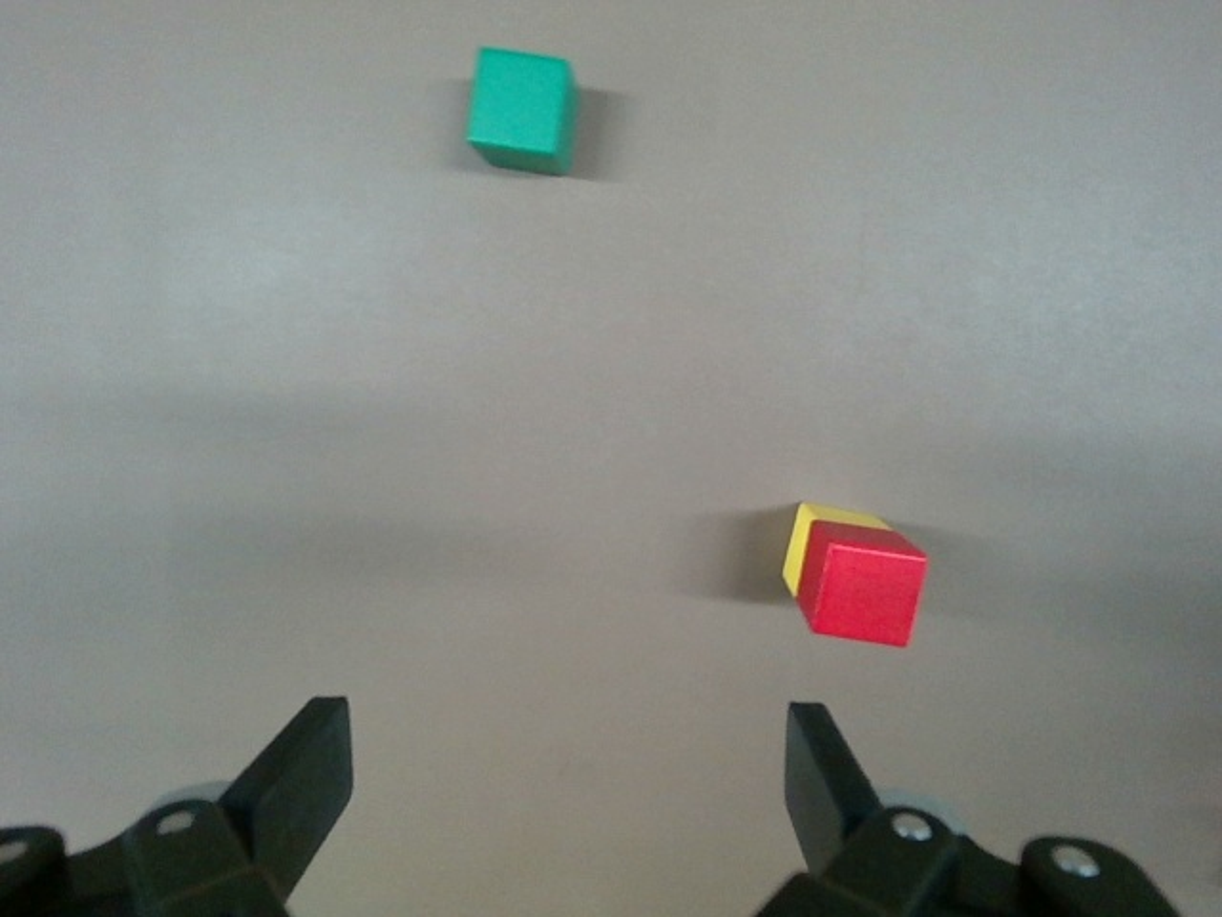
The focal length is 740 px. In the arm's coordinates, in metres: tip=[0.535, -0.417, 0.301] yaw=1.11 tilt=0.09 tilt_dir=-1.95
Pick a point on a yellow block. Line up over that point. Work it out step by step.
Yellow block: pixel (812, 514)
Spot straight below the gripper: (643, 518)
Offset right in the image: about 0.099 m
Offset up in the image: about 0.007 m
Image right, in the arm's axes = (cos(yaw), sin(yaw)) = (cos(1.11), sin(1.11)) = (0.445, 0.896)
Image up, in the arm's axes = (-sin(yaw), cos(yaw)) = (-0.896, 0.445)
Move = offset right * image right + offset up * image up = 0.099 * (0.445, 0.896) + 0.007 * (-0.896, 0.445) = (0.038, 0.092) m
New position = tip + move = (0.535, -0.417) + (0.038, 0.092) = (0.573, -0.325) m
Distance to move = sqrt(0.038^2 + 0.092^2) = 0.100 m
Lined up already (within 0.02 m)? 0.100 >= 0.02, so no
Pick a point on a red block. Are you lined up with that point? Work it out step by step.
Red block: pixel (863, 574)
Spot straight below the gripper: (643, 518)
Offset right in the image: about 0.114 m
Offset up in the image: about -0.012 m
Image right, in the arm's axes = (cos(yaw), sin(yaw)) = (cos(1.11), sin(1.11)) = (0.445, 0.896)
Image up, in the arm's axes = (-sin(yaw), cos(yaw)) = (-0.896, 0.445)
Move = offset right * image right + offset up * image up = 0.114 * (0.445, 0.896) + (-0.012) * (-0.896, 0.445) = (0.061, 0.097) m
New position = tip + move = (0.535, -0.417) + (0.061, 0.097) = (0.596, -0.320) m
Distance to move = sqrt(0.061^2 + 0.097^2) = 0.115 m
Lined up (within 0.02 m)? 0.115 >= 0.02, so no
